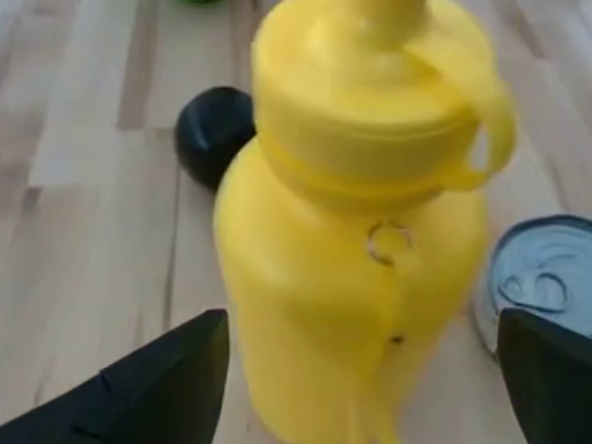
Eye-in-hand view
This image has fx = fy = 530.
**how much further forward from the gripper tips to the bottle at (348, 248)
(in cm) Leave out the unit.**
1.2

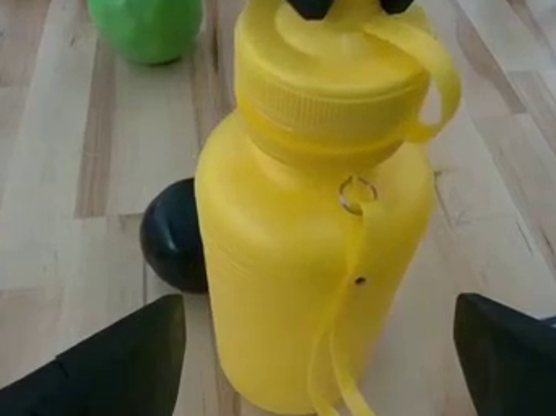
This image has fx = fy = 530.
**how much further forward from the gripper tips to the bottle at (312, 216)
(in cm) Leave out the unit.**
3.1

